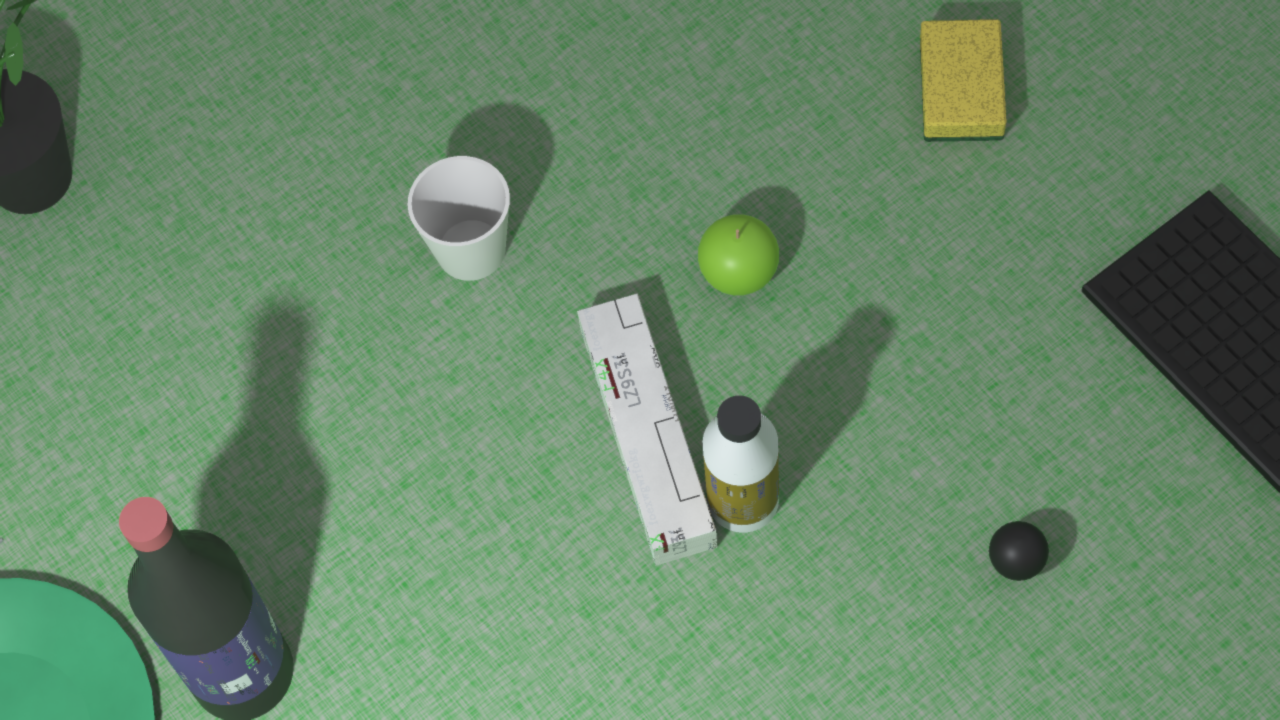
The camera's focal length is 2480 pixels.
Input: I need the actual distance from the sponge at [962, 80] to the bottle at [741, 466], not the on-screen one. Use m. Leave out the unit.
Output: 0.41
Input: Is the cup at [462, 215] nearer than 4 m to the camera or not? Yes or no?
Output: yes
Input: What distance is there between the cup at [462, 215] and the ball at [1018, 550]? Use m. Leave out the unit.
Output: 0.51
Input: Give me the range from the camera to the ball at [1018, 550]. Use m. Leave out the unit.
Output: 1.76
